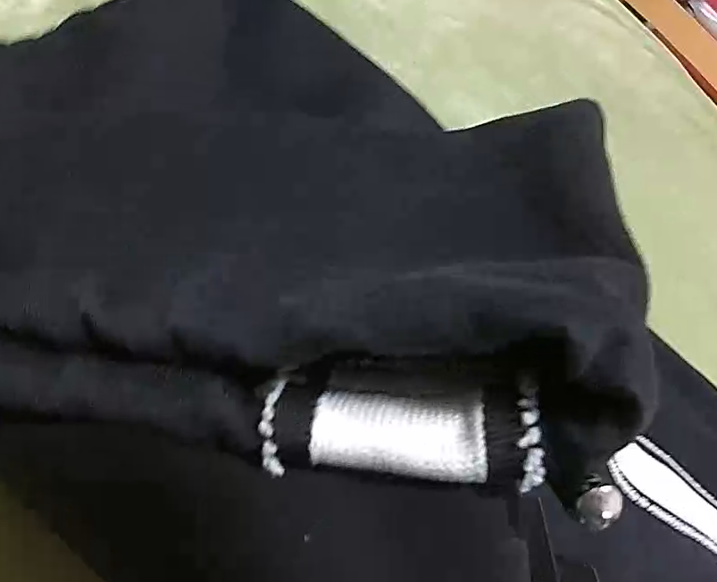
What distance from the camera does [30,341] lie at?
0.100 metres

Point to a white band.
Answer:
(396, 438)

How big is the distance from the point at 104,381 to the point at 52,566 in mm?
58

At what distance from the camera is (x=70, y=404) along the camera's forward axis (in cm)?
9.6

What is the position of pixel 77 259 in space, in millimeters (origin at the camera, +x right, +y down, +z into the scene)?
(-64, -9, 113)

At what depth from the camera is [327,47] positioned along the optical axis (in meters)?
0.247

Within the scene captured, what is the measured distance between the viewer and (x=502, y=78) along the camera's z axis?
0.397m

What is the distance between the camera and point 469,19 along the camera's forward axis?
44.3 centimetres

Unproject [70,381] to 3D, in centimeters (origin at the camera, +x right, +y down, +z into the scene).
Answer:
(-5.8, 1.5, 9.7)

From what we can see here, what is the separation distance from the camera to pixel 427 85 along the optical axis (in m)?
0.332

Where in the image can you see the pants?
(280,255)

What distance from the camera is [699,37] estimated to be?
70.6cm

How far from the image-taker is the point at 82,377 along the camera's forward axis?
9.8 cm

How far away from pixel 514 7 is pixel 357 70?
389 millimetres
